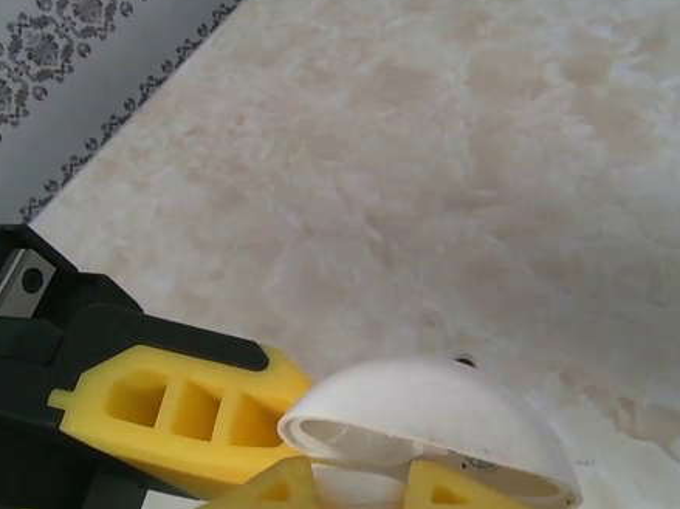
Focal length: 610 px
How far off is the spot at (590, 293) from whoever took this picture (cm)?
38.8 centimeters.
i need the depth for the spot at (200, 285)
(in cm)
Close to 47.9 centimeters.
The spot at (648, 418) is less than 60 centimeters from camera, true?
Yes.
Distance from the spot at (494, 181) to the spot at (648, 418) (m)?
Looks like 0.194 meters.
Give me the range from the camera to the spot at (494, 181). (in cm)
Looks like 44.9 centimeters.
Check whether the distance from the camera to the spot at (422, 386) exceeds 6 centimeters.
Yes.
